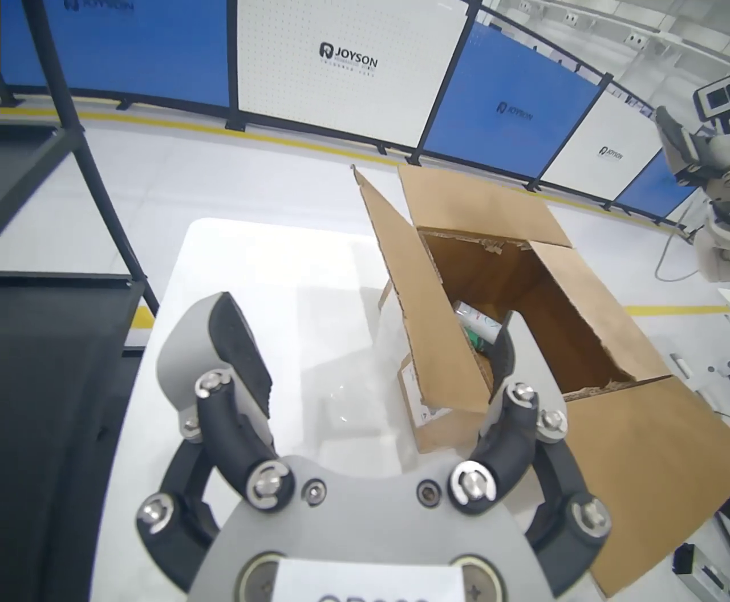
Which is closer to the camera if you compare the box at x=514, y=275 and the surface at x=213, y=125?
The box at x=514, y=275 is nearer the lens.
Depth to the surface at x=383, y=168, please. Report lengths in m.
I'd say 2.420 m.
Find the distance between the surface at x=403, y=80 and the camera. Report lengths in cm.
Somewhere near 209.7 cm.
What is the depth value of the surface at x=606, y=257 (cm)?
Its depth is about 258.1 cm.
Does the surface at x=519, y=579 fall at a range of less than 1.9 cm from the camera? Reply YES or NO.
NO
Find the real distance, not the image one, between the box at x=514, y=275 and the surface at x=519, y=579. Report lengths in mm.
It's about 492 mm.
